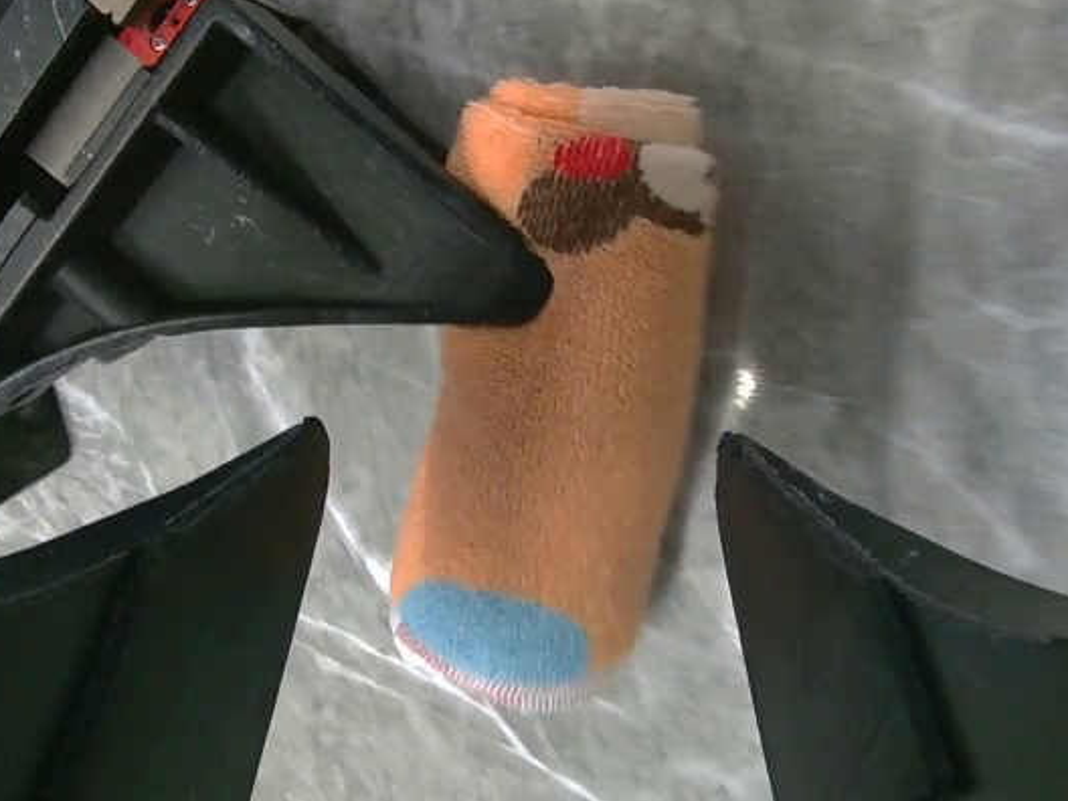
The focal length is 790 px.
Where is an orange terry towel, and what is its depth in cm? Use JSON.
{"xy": [547, 480], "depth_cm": 16.3}
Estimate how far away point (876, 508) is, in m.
0.182
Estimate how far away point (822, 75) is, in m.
0.174
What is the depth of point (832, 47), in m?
0.173
